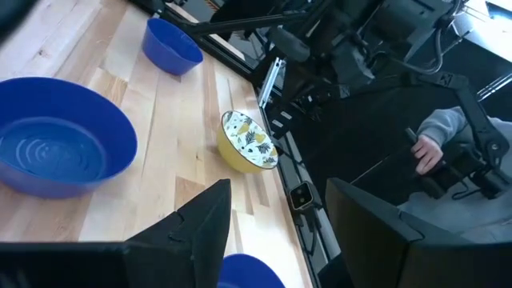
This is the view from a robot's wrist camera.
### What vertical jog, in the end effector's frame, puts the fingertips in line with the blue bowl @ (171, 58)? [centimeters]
4.5 cm up.

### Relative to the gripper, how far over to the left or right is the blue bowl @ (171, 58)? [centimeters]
17.3 cm left.

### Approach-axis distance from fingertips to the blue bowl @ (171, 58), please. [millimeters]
412 mm.

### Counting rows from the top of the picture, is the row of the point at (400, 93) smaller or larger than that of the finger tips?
Smaller.

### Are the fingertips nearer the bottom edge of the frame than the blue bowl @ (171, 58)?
Yes.

